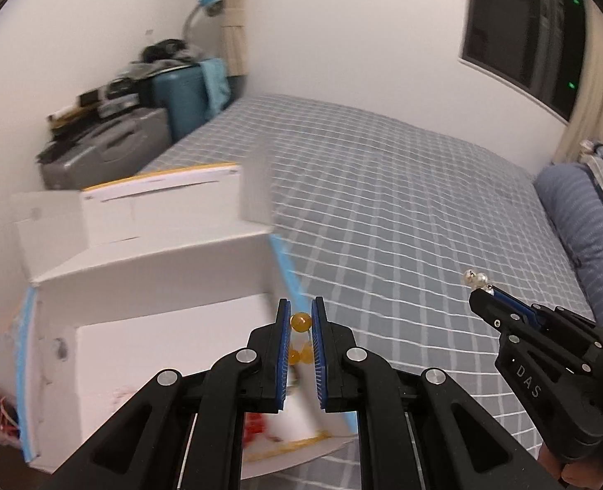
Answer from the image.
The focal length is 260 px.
- what is distance of the point at column 332, row 254 to the camera
Reply in plain English.
- Its depth is about 450 millimeters.
- Camera-to-point at column 92, row 172 range? Reply in plain English.
- About 495 millimeters.
- I want to know how far the point at column 218, row 74 is from the point at column 391, row 259. Reply in plain English.
- I'd say 989 millimeters.
